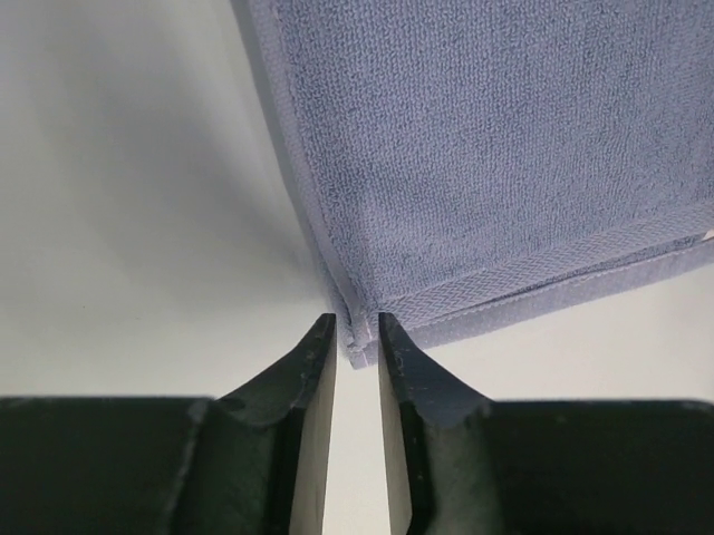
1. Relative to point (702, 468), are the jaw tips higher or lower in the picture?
Higher.
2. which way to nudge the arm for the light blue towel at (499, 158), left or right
Right!
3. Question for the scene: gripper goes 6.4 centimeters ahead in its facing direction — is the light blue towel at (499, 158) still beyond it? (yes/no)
No.
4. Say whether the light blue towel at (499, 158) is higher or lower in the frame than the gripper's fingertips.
Higher.
